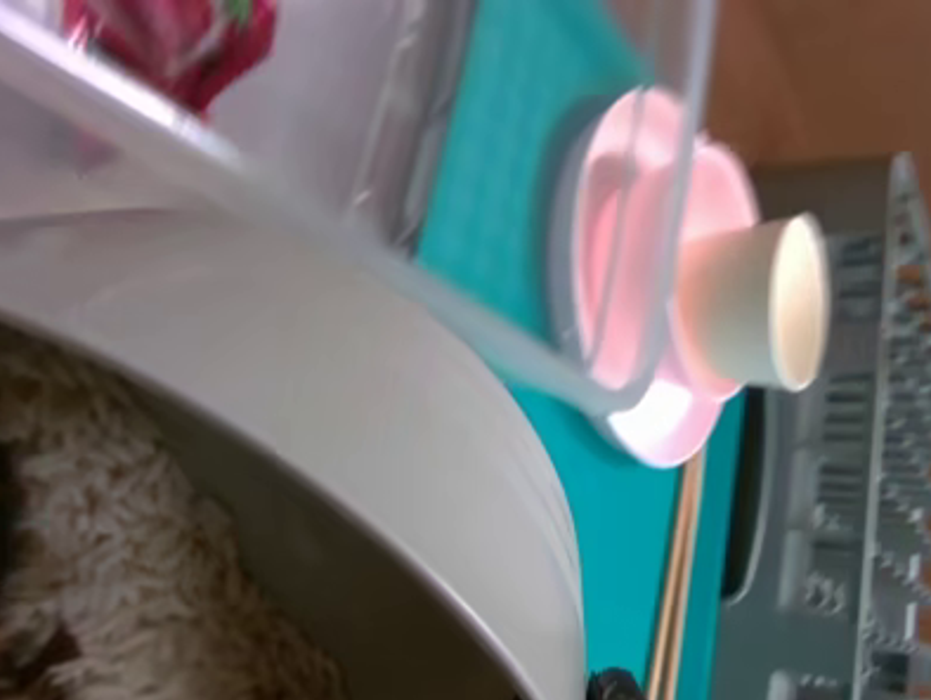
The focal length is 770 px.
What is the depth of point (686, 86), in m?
0.214
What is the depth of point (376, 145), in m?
0.250
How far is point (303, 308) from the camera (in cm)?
8.4
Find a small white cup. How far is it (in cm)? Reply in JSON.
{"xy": [754, 275], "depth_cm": 31.5}
